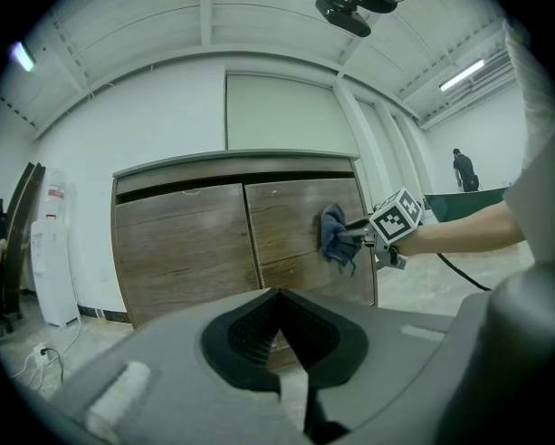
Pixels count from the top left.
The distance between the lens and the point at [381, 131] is 1.688 meters.
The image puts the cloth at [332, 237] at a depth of 0.340 meters.
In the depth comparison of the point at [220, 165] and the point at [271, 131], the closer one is the point at [220, 165].
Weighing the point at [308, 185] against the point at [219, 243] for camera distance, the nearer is the point at [219, 243].
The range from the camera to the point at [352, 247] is 0.329 meters.
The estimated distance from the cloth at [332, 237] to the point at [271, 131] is 1.262 meters.
